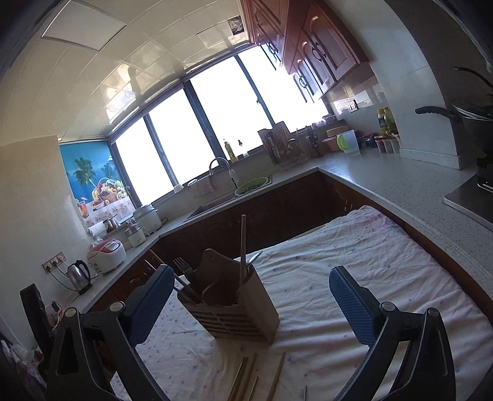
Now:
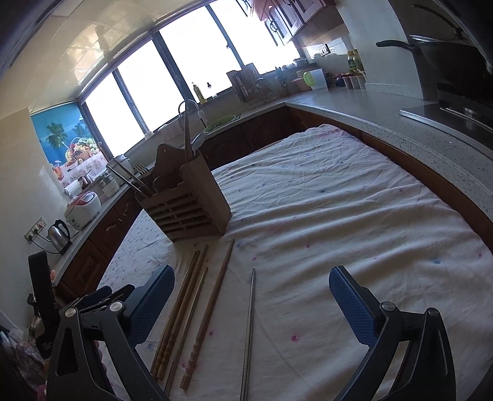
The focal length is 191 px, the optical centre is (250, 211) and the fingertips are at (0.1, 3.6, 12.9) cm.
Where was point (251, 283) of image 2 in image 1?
[303, 398]
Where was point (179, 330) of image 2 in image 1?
out of view
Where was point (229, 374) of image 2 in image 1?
out of view
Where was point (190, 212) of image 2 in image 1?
[241, 326]
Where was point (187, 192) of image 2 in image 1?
[241, 313]
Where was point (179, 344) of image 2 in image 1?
out of view
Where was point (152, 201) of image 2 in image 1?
[199, 308]
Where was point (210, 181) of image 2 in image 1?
[263, 298]
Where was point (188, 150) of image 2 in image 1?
[243, 268]
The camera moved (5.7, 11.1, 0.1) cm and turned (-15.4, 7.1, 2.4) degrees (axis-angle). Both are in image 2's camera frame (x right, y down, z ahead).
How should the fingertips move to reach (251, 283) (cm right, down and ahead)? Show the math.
Match in image 1: (303, 398)
Lens distortion: too large to triangulate
Depth by eye ≈ 22.1 cm
Right of the camera ≈ 0.1 cm
Down from the camera ≈ 8.7 cm
Offset = (right, down, depth) − fingertips = (0.1, 8.7, 22.1) − (0.1, 3.6, 12.9) = (0.0, 5.1, 9.2) cm
Would the fingertips close on that exact spot? no
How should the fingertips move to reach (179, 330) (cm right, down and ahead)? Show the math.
Match in image 1: out of view, so can't triangulate
Depth by eye ≈ 20.3 cm
Right of the camera ≈ -9.4 cm
Down from the camera ≈ 15.6 cm
Offset = (right, down, depth) − fingertips = (-9.4, 15.6, 20.3) − (0.1, 3.6, 12.9) = (-9.5, 12.0, 7.4) cm
Would the fingertips close on that exact spot? no
